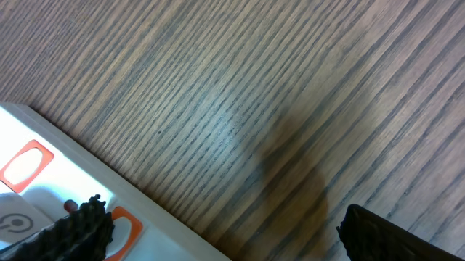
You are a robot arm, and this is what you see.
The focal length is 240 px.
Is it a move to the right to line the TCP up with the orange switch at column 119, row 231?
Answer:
nope
